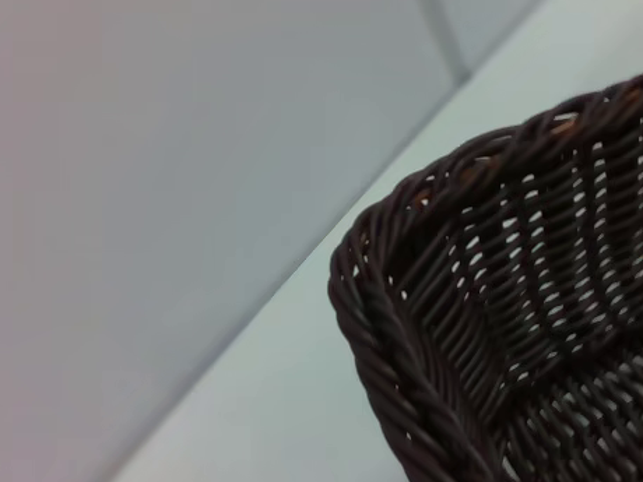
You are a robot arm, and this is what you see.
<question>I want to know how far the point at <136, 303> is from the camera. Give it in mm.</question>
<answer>517 millimeters</answer>
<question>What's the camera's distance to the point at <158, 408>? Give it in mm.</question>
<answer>542 millimeters</answer>
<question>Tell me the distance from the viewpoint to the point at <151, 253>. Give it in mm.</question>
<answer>511 millimeters</answer>
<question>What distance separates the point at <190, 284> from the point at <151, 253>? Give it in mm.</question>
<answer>38 millimeters</answer>
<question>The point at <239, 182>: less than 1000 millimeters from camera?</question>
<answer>Yep</answer>
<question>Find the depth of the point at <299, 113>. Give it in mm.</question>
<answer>540 millimeters</answer>
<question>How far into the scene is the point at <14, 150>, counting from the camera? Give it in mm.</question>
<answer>436 millimeters</answer>
